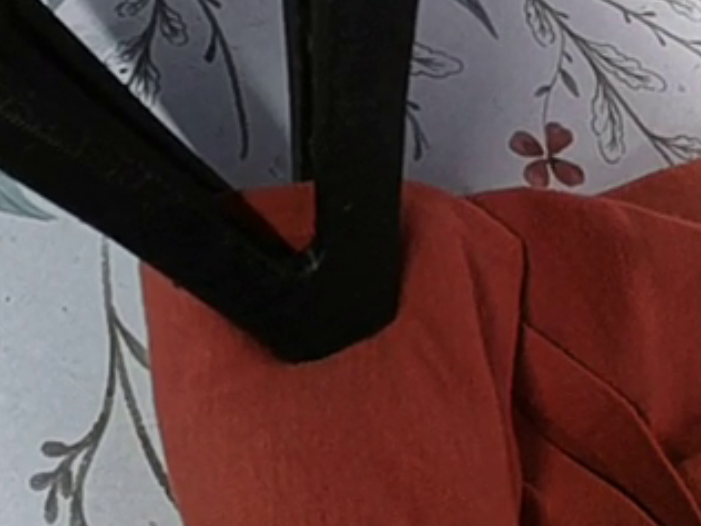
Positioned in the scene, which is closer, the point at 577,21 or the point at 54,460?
the point at 54,460

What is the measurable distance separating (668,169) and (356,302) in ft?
0.220

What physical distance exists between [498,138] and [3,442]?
100 millimetres

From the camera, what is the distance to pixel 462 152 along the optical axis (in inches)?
5.23

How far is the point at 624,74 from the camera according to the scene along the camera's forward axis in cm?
14.1

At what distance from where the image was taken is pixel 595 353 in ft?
0.369

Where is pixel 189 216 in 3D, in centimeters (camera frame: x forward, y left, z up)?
(8.1, 1.8, 0.5)

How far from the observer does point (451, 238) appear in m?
0.104

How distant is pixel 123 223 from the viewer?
0.079m

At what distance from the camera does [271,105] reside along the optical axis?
0.133 m

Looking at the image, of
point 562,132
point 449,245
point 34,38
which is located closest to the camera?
point 34,38

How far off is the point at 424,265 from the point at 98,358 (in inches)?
2.16

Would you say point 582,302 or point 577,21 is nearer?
point 582,302

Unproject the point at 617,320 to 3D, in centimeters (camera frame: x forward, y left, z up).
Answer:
(11.3, -4.2, -0.9)

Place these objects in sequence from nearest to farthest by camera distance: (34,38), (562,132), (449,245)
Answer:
(34,38), (449,245), (562,132)

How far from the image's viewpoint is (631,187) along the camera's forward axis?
5.03 inches

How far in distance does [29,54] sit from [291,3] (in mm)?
36

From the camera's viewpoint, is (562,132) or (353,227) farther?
(562,132)

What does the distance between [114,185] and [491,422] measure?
58 millimetres

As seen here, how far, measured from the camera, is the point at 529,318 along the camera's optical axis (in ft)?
0.376

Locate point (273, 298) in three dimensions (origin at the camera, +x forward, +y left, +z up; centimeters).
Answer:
(9.1, 0.9, -0.4)

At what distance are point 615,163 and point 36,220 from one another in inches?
4.14

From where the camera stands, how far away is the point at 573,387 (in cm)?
11.1
